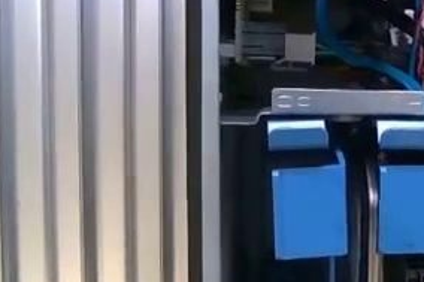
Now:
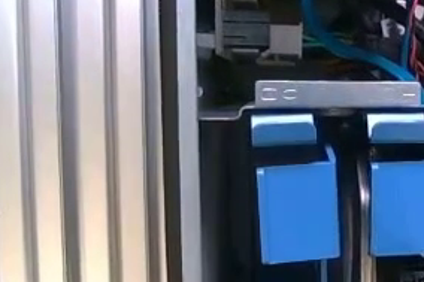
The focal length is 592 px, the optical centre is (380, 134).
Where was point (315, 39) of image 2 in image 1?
[327, 47]
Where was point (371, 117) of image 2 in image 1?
[380, 123]
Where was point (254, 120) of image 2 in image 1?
[270, 125]
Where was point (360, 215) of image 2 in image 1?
[368, 215]
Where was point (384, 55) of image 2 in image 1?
[392, 64]
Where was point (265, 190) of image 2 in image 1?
[279, 191]
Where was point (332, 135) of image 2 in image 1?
[342, 139]
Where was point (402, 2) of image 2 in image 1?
[410, 12]
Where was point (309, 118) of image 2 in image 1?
[322, 124]
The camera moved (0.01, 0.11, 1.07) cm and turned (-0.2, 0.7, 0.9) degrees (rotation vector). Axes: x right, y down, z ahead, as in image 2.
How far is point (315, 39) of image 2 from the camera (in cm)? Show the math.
Match in image 1: (327, 47)
Lens distortion: small
With the camera's turn undone = (327, 47) rotated by (0.2, -0.7, -0.9) degrees = (318, 46)
Disparity in y = 46 − 39 = 7 px, too small to triangulate
Depth by eye ≈ 21.4 cm
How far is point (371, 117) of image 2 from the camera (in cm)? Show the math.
Match in image 1: (380, 123)
Lens distortion: small
With the camera's turn undone = (380, 123) rotated by (0.2, -0.7, -0.9) degrees = (373, 121)
Disparity in y = 121 − 117 = 4 px, too small to triangulate
Depth by eye ≈ 15.8 cm
